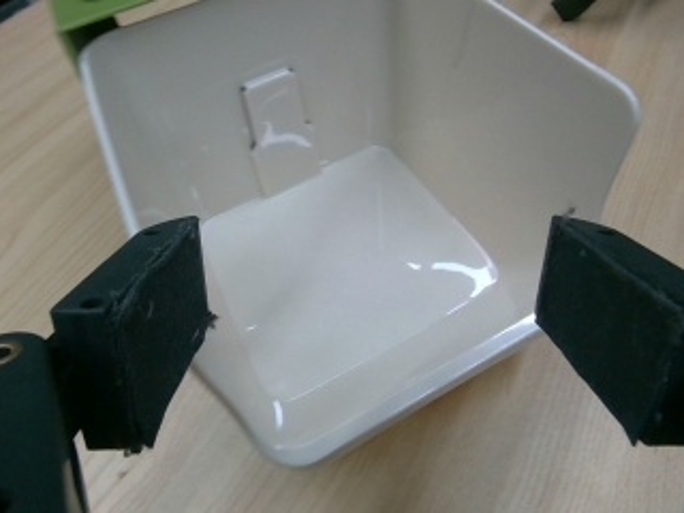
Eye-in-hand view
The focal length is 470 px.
Query: Can the camera see the white drawer right now? Answer in JSON.
Result: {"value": true}
Query: Between the spot at (221, 426) and the spot at (556, 428), how far is it, in inches? Answer in JSON.
Result: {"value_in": 5.5}
Query: How much farther into the scene does the spot at (20, 274) lie than the spot at (101, 490), in inches? Answer in JSON.
Result: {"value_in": 2.8}
